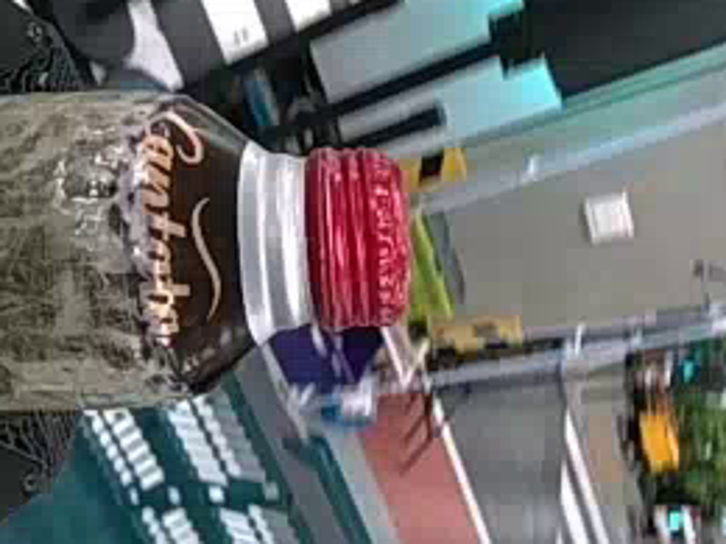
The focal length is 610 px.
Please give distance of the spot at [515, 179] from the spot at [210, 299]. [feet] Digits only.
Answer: 5.7
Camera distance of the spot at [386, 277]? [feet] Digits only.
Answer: 0.4
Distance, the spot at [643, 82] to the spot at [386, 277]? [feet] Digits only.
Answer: 6.4
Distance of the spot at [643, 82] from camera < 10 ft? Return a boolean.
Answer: True
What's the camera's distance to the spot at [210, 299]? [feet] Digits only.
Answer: 0.4
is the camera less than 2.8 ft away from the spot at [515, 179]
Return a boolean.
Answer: False
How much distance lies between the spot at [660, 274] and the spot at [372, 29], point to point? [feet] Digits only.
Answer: 4.0
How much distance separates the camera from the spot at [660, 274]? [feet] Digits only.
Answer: 6.6
